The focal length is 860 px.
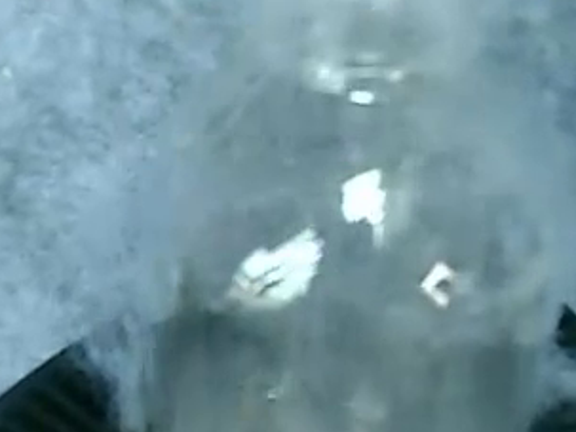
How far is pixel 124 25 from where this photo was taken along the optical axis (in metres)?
0.092

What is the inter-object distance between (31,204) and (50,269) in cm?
1.0

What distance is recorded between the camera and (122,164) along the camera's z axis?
0.326ft

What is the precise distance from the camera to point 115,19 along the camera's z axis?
91 mm

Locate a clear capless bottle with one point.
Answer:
[356, 313]

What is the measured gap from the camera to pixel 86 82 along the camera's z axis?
96mm

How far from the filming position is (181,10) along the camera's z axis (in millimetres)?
91

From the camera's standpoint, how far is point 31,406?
108 mm

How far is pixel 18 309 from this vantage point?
0.114 m

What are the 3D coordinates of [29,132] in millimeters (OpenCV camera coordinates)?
(-30, -10, 99)

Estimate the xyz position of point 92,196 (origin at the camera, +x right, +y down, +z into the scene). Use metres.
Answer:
(-0.024, -0.002, 0.104)

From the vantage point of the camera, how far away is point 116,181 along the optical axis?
101 millimetres
